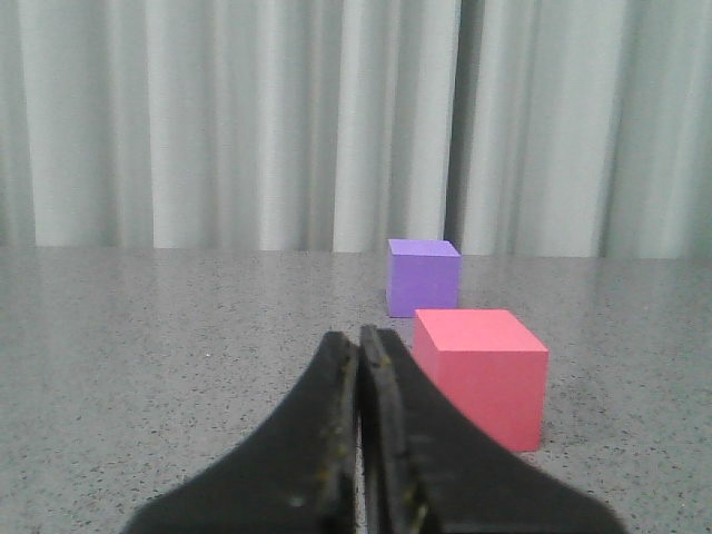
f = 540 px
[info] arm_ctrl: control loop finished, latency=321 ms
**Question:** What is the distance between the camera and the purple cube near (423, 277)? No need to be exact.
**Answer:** 49 cm

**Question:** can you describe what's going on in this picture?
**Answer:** two solid-coloured blocks, one red-pink and one purple, sit on a grey speckled surface with a pale pleated curtain behind them. dark gripper fingers reach in from the bottom of the view, with the red-pink block just to their right and the purple one further back.

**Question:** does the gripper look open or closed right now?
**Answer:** closed, or very nearly

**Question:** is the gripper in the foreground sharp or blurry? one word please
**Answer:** blurry

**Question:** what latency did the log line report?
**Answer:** 321 ms

